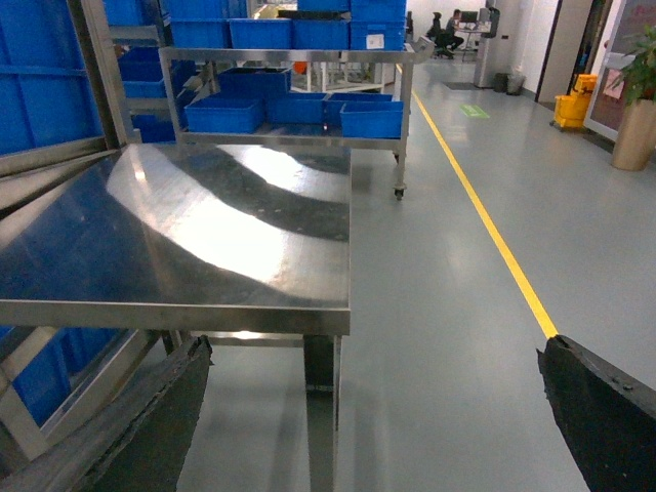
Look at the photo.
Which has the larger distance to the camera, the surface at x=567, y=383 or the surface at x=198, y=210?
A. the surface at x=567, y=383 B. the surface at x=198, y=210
B.

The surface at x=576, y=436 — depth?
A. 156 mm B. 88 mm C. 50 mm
B.

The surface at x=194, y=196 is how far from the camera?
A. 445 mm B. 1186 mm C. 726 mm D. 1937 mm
C.

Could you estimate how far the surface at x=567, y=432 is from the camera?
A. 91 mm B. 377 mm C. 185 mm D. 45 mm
A.

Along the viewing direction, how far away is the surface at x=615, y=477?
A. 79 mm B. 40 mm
A.

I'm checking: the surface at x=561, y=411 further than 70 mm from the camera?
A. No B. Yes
B.

